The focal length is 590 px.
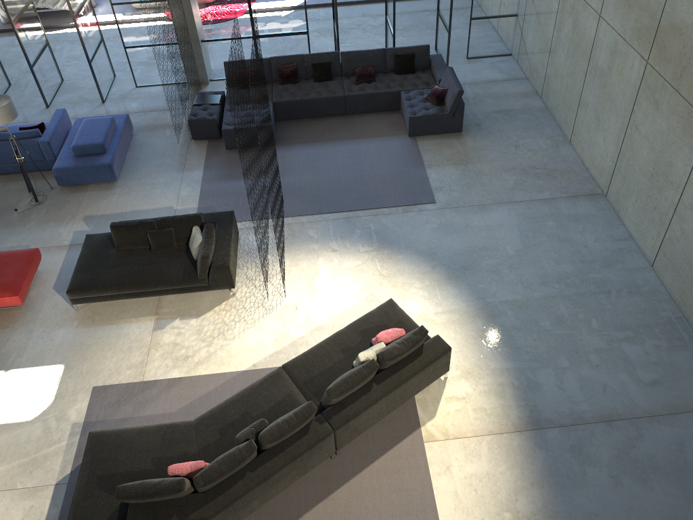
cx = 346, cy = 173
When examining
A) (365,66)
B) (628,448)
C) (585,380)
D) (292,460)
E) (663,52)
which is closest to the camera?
(292,460)

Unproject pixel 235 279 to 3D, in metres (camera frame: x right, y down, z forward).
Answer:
(-1.49, 1.43, 7.98)

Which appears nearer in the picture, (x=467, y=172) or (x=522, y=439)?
(x=522, y=439)

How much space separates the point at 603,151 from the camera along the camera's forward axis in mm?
8858

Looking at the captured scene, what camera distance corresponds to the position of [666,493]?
18.6 ft

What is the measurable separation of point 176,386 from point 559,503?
4.17 m

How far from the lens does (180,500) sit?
5266 mm

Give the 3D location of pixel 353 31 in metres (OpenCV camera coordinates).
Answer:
(0.16, -3.26, 13.67)

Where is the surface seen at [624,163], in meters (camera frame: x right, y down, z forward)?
(3.88, -0.14, 8.29)

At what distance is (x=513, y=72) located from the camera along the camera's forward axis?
468 inches

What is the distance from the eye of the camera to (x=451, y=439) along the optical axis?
6.16 metres

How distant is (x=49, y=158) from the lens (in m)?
9.88

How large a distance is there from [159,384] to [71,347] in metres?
1.33

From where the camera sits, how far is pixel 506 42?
1229 cm

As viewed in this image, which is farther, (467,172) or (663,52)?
(467,172)

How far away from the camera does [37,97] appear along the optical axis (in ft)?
39.2

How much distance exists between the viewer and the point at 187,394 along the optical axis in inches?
263

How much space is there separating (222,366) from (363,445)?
6.23ft

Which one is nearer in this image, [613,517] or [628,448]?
[613,517]

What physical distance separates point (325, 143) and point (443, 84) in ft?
7.62

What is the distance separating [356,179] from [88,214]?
4172 mm

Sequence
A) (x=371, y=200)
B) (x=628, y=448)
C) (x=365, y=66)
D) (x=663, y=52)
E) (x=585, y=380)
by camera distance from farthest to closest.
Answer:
(x=365, y=66) → (x=371, y=200) → (x=663, y=52) → (x=585, y=380) → (x=628, y=448)

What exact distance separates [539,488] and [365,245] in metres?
3.68
